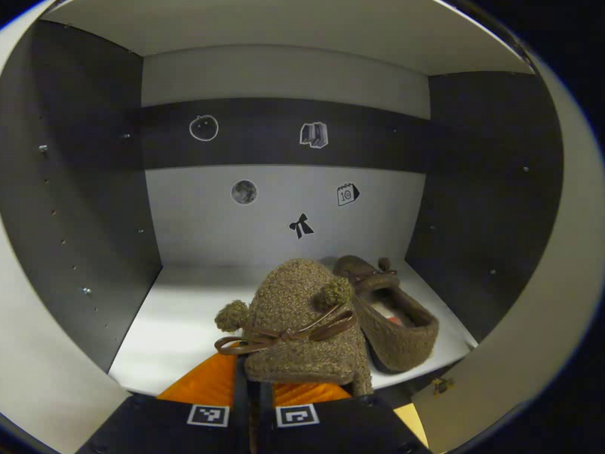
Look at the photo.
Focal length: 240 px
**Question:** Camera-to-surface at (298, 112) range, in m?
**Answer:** Approximately 0.315 meters

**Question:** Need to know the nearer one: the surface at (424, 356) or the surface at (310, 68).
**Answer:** The surface at (424, 356)

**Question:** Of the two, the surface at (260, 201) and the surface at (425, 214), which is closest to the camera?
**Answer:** The surface at (260, 201)

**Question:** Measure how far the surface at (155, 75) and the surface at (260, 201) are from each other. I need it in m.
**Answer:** Approximately 0.286 meters

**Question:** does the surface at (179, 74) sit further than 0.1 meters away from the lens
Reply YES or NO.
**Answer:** YES

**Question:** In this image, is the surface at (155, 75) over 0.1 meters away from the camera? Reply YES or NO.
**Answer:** YES

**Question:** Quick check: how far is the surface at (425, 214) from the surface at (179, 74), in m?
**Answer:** Approximately 0.494 meters

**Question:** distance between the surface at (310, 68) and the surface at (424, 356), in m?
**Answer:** Approximately 0.447 meters

